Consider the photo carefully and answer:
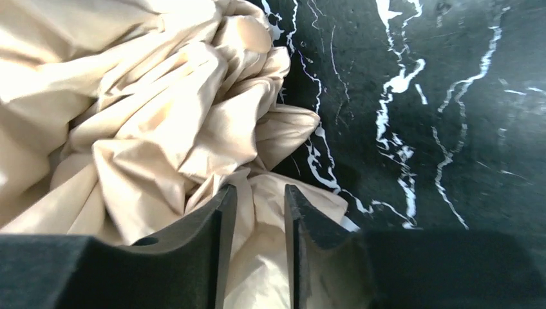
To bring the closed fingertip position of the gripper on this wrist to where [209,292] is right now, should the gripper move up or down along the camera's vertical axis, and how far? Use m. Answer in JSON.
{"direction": "down", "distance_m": 0.034}

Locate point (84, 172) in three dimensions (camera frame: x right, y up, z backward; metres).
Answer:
(-0.093, -0.008, -0.136)

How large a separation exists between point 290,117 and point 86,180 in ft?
0.374

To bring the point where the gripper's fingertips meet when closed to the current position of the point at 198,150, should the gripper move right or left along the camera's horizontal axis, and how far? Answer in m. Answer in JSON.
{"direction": "left", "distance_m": 0.028}

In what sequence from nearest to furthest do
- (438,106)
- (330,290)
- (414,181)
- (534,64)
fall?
(330,290)
(534,64)
(438,106)
(414,181)

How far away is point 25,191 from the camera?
0.441ft

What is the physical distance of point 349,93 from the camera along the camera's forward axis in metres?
0.164

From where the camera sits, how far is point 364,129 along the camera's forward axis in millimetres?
167

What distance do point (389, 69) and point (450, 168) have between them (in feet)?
0.206

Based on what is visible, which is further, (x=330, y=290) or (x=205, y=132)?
(x=205, y=132)

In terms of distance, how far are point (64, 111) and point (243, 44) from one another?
9.2 cm

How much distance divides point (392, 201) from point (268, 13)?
141 mm

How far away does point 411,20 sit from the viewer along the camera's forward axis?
0.438 ft

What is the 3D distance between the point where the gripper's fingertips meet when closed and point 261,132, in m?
0.040

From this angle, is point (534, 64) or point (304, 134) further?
point (304, 134)

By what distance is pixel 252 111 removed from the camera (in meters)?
0.136

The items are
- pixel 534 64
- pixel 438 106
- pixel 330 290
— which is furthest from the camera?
pixel 438 106

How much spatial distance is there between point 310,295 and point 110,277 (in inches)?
2.11

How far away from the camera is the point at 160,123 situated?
13.5 centimetres

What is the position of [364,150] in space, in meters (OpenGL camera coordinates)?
(0.056, 0.004, -0.173)

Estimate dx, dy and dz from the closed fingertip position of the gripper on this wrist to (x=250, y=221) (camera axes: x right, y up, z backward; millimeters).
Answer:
(-6, -19, -13)

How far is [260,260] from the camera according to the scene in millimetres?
160

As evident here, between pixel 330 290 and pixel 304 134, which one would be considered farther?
pixel 304 134

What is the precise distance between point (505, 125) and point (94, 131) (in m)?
0.199

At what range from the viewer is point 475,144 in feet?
0.454

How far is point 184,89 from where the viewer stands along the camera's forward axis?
12.6 centimetres

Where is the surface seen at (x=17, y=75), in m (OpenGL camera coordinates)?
(-0.111, 0.035, -0.119)
